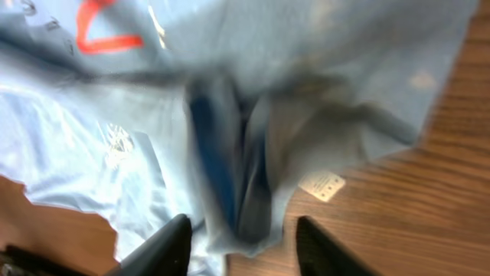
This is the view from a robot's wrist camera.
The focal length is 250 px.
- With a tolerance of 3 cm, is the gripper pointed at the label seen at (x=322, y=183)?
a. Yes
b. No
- b
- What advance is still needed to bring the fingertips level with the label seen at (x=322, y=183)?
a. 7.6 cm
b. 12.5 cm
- a
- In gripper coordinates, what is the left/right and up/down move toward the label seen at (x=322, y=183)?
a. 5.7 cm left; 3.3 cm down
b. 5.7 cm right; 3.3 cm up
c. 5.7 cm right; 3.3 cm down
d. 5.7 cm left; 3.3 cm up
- c
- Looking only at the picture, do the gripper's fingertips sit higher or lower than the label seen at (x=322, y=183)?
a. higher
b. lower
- b
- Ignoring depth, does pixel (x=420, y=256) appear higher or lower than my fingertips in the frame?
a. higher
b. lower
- b
